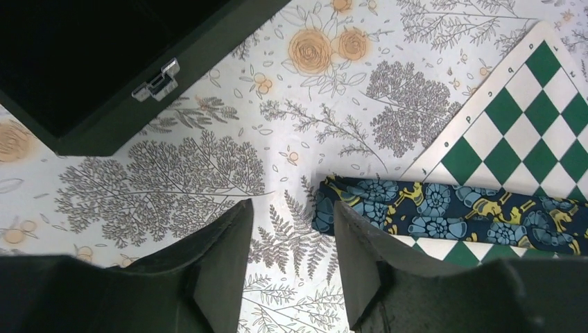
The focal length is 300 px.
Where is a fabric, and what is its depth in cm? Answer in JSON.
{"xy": [417, 209], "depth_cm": 27.6}
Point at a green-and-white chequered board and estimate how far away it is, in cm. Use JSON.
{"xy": [511, 145], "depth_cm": 31.4}
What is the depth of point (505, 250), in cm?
31.8
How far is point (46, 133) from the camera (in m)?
0.15
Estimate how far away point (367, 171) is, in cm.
27.7
